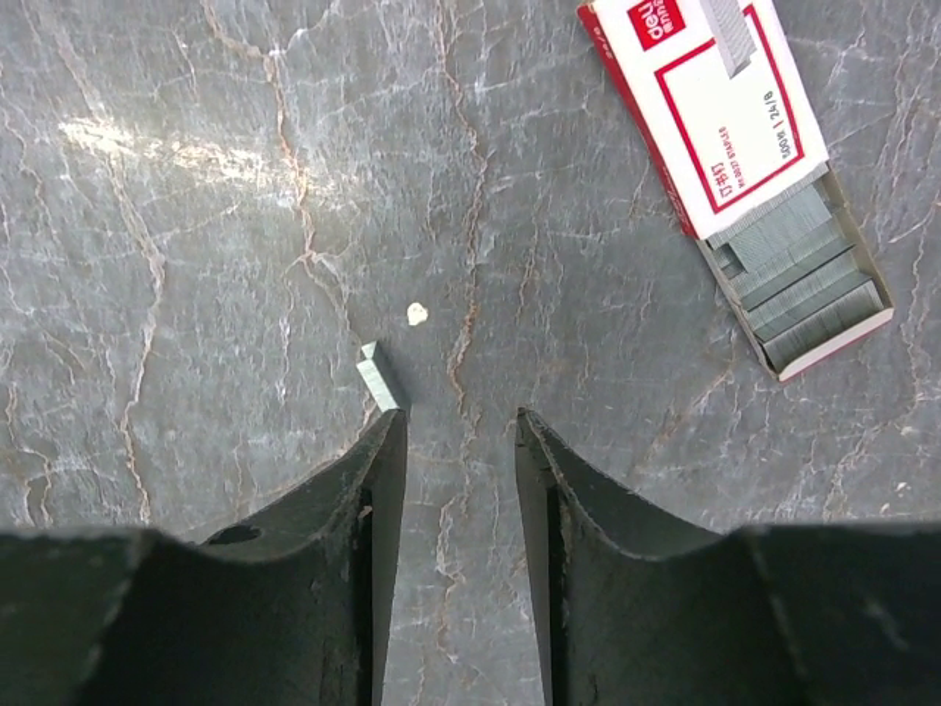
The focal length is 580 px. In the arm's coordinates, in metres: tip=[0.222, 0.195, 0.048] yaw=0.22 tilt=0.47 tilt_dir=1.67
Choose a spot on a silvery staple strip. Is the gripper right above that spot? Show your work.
Silvery staple strip: pixel (854, 308)
Going straight down, the gripper lands at: (451, 362)
Offset right in the image ≈ 0.123 m
Offset up in the image ≈ 0.020 m
Image right, in the arm's axes = (cos(yaw), sin(yaw)) = (cos(0.22), sin(0.22)) = (0.976, 0.218)
Image up, in the arm's axes = (-sin(yaw), cos(yaw)) = (-0.218, 0.976)
Move = offset right × image right + offset up × image up = 0.123 × (0.976, 0.218) + 0.020 × (-0.218, 0.976) = (0.116, 0.046) m
Goal = tip + move = (0.222, 0.195) + (0.116, 0.046) = (0.338, 0.241) m
Length of the move = √(0.116² + 0.046²) = 0.125 m
Lined up (within 0.02 m)? 0.125 ≥ 0.02, so no
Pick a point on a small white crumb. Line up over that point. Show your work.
Small white crumb: pixel (416, 312)
Going straight down, the gripper lands at: (451, 362)
Offset right in the image ≈ -0.010 m
Offset up in the image ≈ 0.018 m
Image right, in the arm's axes = (cos(yaw), sin(yaw)) = (cos(0.22), sin(0.22)) = (0.976, 0.218)
Image up, in the arm's axes = (-sin(yaw), cos(yaw)) = (-0.218, 0.976)
Move = offset right × image right + offset up × image up = -0.010 × (0.976, 0.218) + 0.018 × (-0.218, 0.976) = (-0.014, 0.015) m
Goal = tip + move = (0.222, 0.195) + (-0.014, 0.015) = (0.208, 0.210) m
Length of the move = √((-0.014)² + 0.015²) = 0.021 m
Lined up to begin with (within 0.02 m)? 0.021 ≥ 0.02, so no
